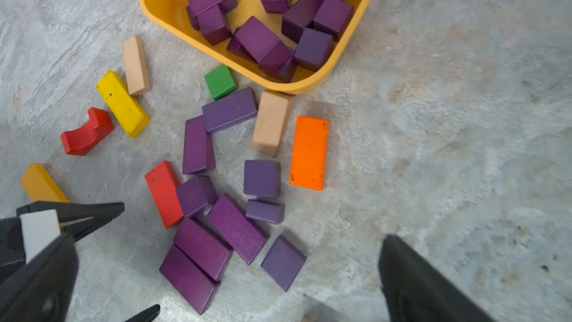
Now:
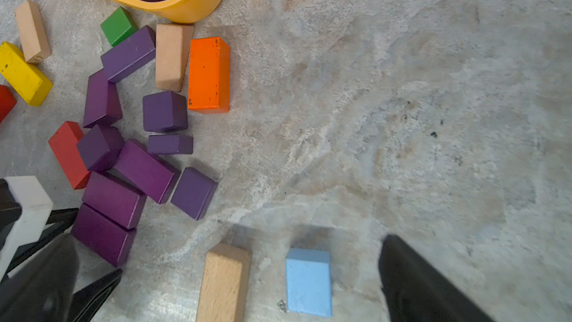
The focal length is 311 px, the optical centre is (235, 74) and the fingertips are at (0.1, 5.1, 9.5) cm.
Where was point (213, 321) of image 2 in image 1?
out of view
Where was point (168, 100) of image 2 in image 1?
[271, 170]
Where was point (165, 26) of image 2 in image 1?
[271, 95]
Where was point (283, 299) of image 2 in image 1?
out of view
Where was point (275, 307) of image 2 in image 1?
out of view
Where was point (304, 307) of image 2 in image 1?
out of view
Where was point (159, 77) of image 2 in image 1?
[256, 138]
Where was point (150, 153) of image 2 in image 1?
[246, 216]
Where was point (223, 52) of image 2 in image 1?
[327, 134]
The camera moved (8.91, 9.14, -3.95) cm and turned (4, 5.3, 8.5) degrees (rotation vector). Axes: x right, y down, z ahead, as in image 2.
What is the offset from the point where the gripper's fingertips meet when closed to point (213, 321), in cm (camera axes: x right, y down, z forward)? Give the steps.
Same point in image 1: out of view, so can't triangulate
Depth by eye ≈ 23.6 cm
Right of the camera ≈ -1.6 cm
Down from the camera ≈ 17.5 cm
From the fingertips = (right, down, depth) - fingertips = (-1.6, 17.5, 23.6) - (0.1, 5.1, 9.5) = (-1.7, 12.4, 14.1) cm
Between the fingers? no
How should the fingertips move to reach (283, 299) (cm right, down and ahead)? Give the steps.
Same point in image 1: out of view, so can't triangulate
Depth by eye ≈ 25.1 cm
Right of the camera ≈ 3.9 cm
Down from the camera ≈ 17.0 cm
From the fingertips = (right, down, depth) - fingertips = (3.9, 17.0, 25.1) - (0.1, 5.1, 9.5) = (3.8, 11.9, 15.6) cm
Between the fingers? no
